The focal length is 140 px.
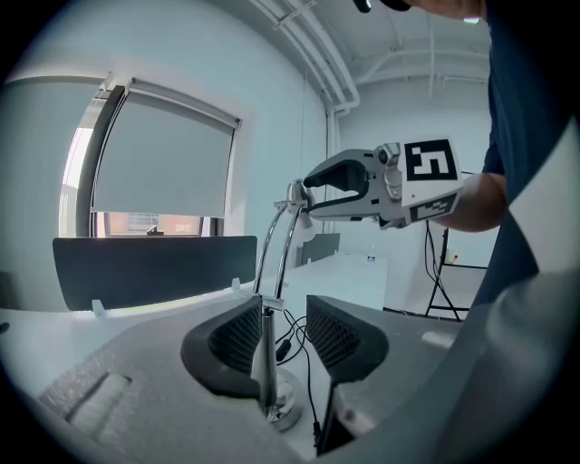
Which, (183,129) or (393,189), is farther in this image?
(183,129)

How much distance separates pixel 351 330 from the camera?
2.34 inches

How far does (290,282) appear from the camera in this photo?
0.742m

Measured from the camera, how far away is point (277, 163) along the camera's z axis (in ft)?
2.847

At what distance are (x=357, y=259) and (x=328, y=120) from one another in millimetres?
1784

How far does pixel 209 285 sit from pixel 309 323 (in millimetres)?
546

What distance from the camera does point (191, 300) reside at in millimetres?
450

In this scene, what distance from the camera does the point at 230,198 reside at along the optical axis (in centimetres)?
77.1

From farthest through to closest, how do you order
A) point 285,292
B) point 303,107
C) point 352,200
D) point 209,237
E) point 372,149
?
point 372,149 > point 303,107 > point 285,292 > point 209,237 > point 352,200

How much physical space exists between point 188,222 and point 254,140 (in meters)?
0.735

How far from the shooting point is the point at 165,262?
37.1cm

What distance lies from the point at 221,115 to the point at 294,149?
582 mm

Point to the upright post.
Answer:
(264, 363)

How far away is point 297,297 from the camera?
1.924 feet

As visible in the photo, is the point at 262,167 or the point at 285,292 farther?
the point at 262,167

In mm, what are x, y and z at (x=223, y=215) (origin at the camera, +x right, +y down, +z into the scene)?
(-398, -94, 782)

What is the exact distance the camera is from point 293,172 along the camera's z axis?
39.72 inches

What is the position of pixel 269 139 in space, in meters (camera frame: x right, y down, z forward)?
(-0.127, -0.598, 0.792)
